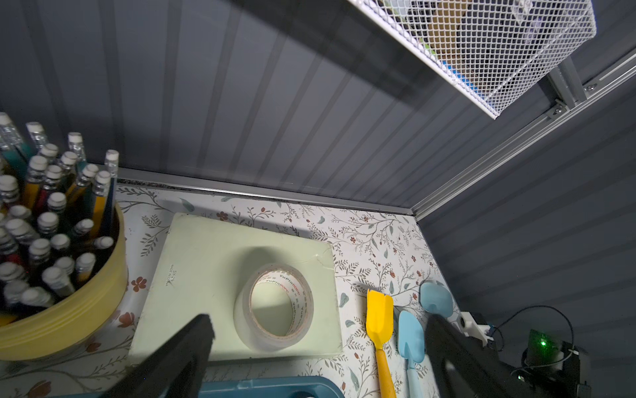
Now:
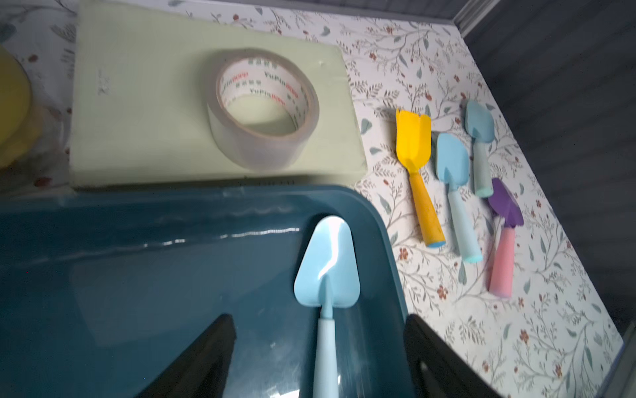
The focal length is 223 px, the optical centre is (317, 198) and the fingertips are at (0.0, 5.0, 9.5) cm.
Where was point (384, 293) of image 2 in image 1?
out of view
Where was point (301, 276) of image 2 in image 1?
out of view
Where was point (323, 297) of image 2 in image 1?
out of view
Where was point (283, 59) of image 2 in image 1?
[294, 270]
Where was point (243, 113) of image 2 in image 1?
[259, 295]
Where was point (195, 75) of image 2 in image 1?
[232, 267]
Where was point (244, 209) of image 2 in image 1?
[251, 393]
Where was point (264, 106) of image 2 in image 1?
[273, 290]
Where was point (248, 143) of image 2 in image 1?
[261, 335]
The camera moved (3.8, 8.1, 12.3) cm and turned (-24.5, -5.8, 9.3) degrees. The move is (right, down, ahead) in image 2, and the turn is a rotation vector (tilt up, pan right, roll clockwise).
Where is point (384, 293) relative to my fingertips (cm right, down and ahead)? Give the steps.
In image 1: out of view, so can't triangulate
Estimated depth ≈ 21.5 cm
Right of the camera ≈ 6.4 cm
Down from the camera ≈ 8.6 cm
Offset = (right, down, depth) − fingertips = (6.4, 8.6, 21.5) − (0.0, 5.0, 9.5) = (6.4, 3.6, 12.0) cm
Between the fingers? no
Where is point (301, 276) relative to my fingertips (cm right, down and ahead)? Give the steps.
In image 1: out of view, so can't triangulate
Estimated depth ≈ 23.5 cm
Right of the camera ≈ -1.7 cm
Down from the camera ≈ 7.7 cm
Offset = (right, down, depth) − fingertips = (-1.7, 7.7, 23.5) − (0.0, 5.0, 9.5) = (-1.7, 2.7, 14.0) cm
Between the fingers? no
